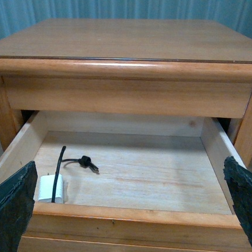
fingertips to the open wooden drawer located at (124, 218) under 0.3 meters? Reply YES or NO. YES.
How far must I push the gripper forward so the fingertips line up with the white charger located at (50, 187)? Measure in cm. Approx. 16.9 centimeters.
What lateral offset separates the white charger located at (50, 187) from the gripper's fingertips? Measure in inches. 3.7 inches left.
